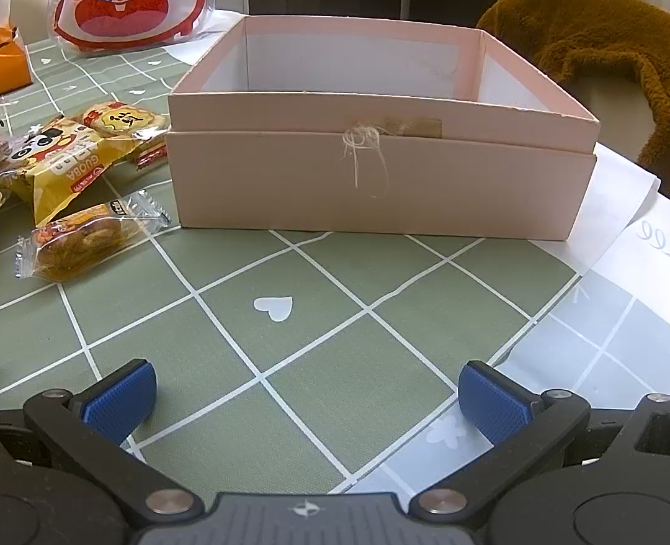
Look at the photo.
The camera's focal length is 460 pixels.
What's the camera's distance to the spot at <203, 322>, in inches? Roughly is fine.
7
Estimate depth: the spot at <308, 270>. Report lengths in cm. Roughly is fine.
19
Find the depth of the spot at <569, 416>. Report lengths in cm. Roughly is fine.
8
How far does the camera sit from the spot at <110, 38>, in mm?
469
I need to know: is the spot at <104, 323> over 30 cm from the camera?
No
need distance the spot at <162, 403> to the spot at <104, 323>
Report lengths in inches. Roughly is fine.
2
